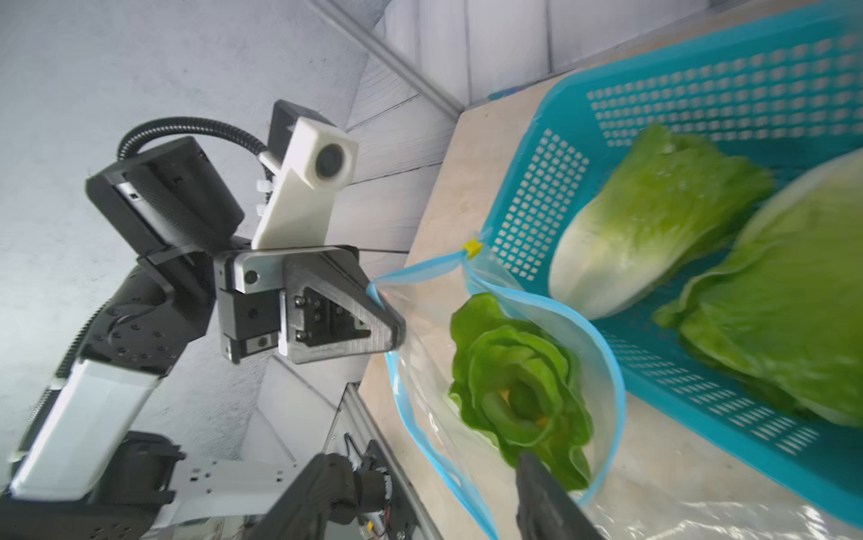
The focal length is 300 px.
Forward distance along the approach axis, fingertips to the cabbage at (669,209)?
a. 35.3 cm b. 17.4 cm
b.
Is the teal basket at (762,85) inside 70 cm of the manipulator's finger tips?
a. No b. Yes
b.
Does reaching the cabbage at (669,209) mean moving the hand left or right?
a. right b. left
a.
